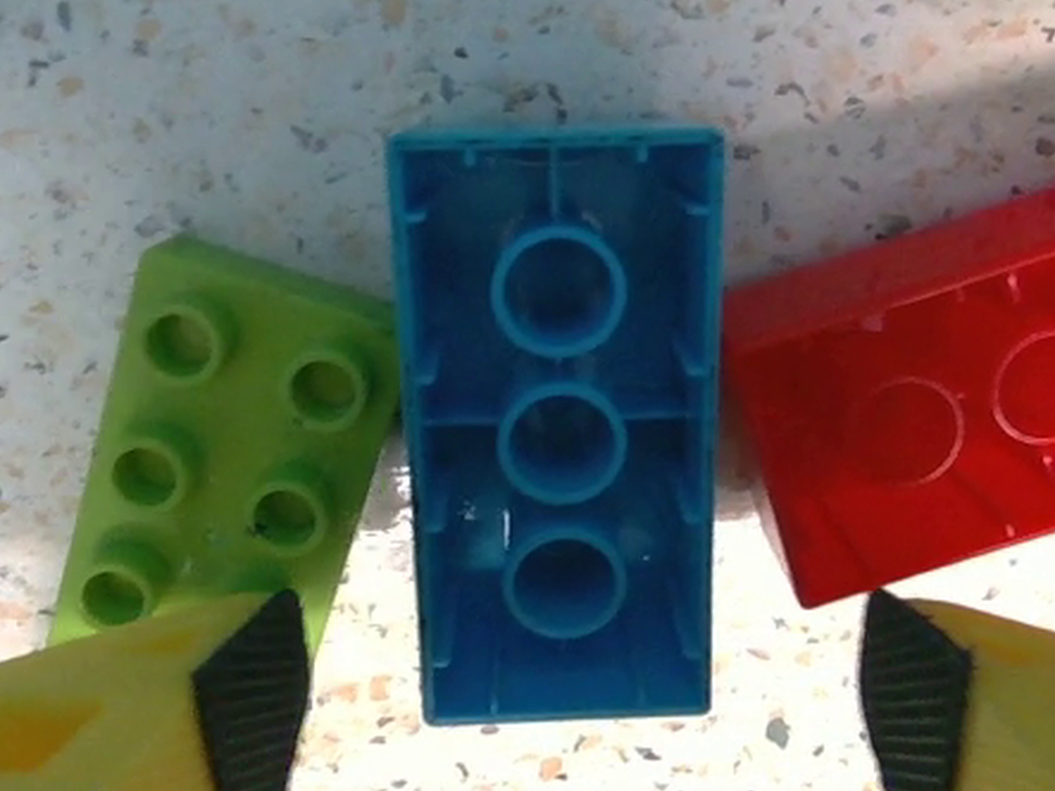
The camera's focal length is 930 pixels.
longest dimension the blue lego @ (558, 251)
I need it in m. Just the number.

0.062

What would you say the width of the blue lego @ (558, 251) is? I need it in m. Just the number.

0.031

What's the straight distance from the long lime green brick @ (251, 401) over to the blue lego @ (558, 251)? I need it in m. Just the number.

0.039

